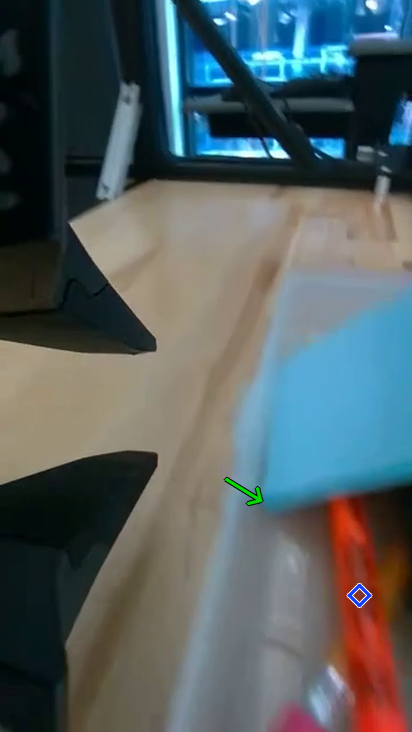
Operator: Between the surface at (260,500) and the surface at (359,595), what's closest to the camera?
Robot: surface at (359,595)
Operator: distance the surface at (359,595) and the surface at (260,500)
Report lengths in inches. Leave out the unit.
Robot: 1.6
